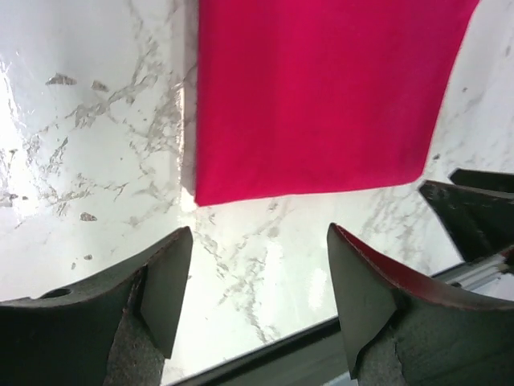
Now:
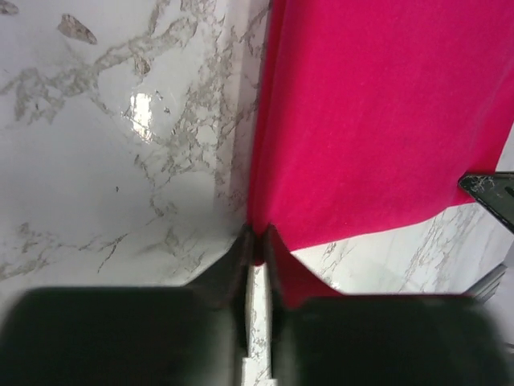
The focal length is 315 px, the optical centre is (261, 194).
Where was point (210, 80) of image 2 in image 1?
[167, 102]
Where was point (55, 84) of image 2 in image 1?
[91, 110]
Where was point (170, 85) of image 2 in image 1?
[145, 107]
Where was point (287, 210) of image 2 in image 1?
[225, 175]
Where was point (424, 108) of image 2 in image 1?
[334, 109]
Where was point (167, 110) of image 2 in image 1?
[145, 119]
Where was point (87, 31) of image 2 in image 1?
[104, 86]
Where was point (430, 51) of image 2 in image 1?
[328, 71]
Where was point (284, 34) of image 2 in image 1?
[208, 75]
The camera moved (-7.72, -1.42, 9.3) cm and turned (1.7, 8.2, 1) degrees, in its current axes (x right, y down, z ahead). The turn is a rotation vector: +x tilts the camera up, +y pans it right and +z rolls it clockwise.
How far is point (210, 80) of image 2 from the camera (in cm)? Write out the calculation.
Same point in image 1: (167, 102)
Lens distortion: small
Corrected for the turn = (167, 102) rotated by (-1.7, -8.2, -1) degrees = (115, 109)
Disparity in x = 115 - 210 = -95 px
Pixels from centre = 115 - 261 = -146 px
Depth = (focal length × move right - pixels from centre × move ahead) / disparity = (315 × (-7.72) - (-146) × 9.3) / (-95) = (-2431.8 - (-1357.8)) / (-95) = -1074 / (-95) = 11.3 cm
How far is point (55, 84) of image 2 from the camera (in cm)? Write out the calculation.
Same point in image 1: (91, 110)
Lens distortion: small
Corrected for the turn = (91, 110) rotated by (-1.7, -8.2, -1) degrees = (28, 116)
Disparity in y = 116 - 84 = 32 px
Pixels from centre = 116 - 194 = -78 px
Depth = (focal length × move down - pixels from centre × move ahead) / disparity = (315 × (-1.42) - (-78) × 9.3) / 32 = (-447.3 - (-725.4)) / 32 = 278.1 / 32 = 8.7 cm
